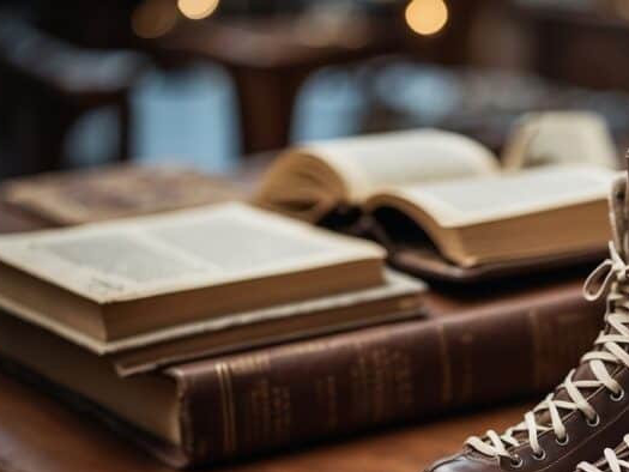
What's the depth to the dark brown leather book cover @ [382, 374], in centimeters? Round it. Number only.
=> 153
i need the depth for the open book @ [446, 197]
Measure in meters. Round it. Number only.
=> 1.72
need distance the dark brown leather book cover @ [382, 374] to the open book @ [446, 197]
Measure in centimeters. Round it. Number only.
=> 24
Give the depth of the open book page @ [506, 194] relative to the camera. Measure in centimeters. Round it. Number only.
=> 173
